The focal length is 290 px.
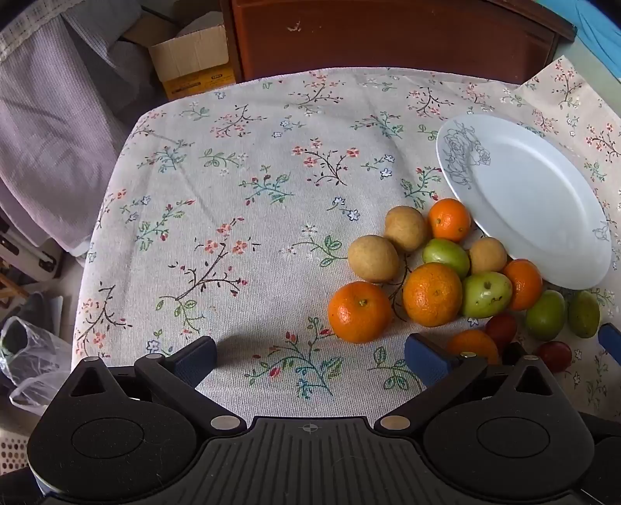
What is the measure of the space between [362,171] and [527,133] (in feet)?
0.716

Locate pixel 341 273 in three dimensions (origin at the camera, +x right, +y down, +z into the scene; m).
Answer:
(0.018, 0.003, 0.177)

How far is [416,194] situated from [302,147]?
0.341 feet

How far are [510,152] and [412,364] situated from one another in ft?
0.812

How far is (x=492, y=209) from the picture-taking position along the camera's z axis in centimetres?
18.9

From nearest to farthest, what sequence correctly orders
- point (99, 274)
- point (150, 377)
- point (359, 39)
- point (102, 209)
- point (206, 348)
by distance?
1. point (150, 377)
2. point (206, 348)
3. point (99, 274)
4. point (102, 209)
5. point (359, 39)

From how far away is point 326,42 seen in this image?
9.96 inches

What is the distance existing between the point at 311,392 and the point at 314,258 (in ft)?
0.267

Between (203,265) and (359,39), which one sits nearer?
(203,265)

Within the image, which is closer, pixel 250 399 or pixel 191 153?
pixel 250 399

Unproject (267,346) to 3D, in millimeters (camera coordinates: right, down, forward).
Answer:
(-24, 43, 155)

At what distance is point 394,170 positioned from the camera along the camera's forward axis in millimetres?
213

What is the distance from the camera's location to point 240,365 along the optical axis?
0.490 feet

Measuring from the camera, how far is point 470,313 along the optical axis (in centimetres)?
14.7

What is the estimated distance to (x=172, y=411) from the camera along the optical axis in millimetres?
60

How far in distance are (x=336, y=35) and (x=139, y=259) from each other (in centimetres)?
30.1

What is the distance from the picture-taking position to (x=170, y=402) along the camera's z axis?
0.226 feet

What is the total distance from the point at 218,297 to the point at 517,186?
0.262 metres

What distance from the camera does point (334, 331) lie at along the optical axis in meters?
0.147

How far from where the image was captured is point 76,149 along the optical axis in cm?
31.9

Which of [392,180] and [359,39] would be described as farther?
[359,39]

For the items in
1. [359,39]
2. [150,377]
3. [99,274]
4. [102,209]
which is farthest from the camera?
[359,39]

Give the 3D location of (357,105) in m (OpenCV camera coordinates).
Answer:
(0.048, -0.167, 0.262)
